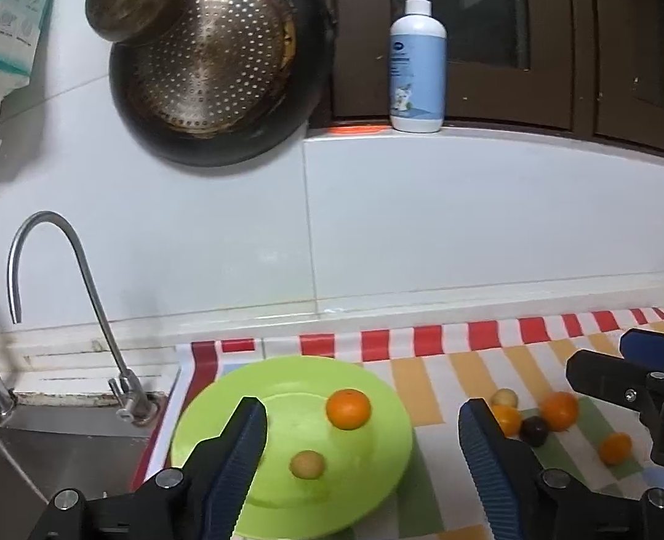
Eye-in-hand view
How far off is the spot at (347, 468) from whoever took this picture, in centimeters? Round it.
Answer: It's roughly 28 cm from the lens.
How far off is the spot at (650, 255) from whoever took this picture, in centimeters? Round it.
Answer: It's roughly 45 cm from the lens.
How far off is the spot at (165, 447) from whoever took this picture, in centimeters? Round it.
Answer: It's roughly 32 cm from the lens.
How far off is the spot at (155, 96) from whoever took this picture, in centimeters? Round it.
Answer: It's roughly 30 cm from the lens.
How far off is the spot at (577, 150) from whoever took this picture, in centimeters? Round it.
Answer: It's roughly 38 cm from the lens.
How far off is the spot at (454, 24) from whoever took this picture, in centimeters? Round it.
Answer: It's roughly 39 cm from the lens.
